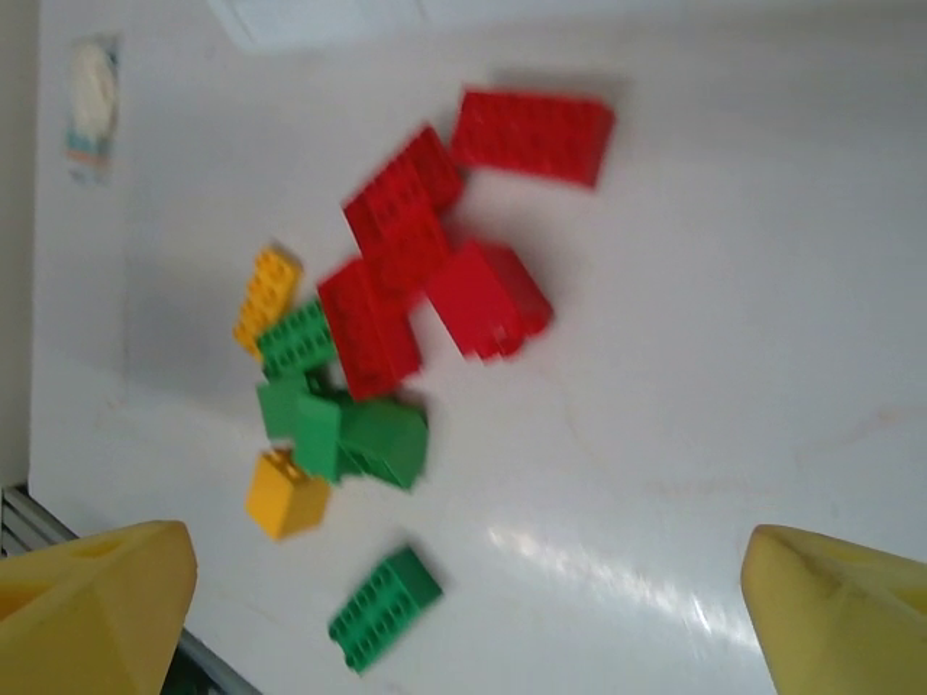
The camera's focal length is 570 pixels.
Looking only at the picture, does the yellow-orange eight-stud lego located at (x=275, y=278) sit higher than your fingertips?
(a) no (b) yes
(b)
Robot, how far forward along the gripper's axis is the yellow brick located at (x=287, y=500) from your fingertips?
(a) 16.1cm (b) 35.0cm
(a)
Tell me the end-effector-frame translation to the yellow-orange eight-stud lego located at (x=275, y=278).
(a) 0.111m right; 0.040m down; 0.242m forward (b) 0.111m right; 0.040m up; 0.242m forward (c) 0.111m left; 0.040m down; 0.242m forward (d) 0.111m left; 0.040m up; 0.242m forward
(c)
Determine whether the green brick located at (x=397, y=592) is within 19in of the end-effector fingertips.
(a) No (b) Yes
(b)
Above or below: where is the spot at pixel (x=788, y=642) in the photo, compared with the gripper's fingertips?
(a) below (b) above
(a)
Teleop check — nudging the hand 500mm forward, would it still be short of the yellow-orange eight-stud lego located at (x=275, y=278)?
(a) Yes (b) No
(b)
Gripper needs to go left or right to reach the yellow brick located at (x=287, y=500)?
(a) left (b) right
(a)
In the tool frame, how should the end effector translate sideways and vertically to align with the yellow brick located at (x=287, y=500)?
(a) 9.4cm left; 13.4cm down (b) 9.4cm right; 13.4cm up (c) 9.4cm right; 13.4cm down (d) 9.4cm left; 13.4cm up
(a)
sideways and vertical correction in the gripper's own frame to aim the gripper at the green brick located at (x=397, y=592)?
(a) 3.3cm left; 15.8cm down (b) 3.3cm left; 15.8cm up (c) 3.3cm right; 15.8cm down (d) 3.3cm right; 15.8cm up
(a)
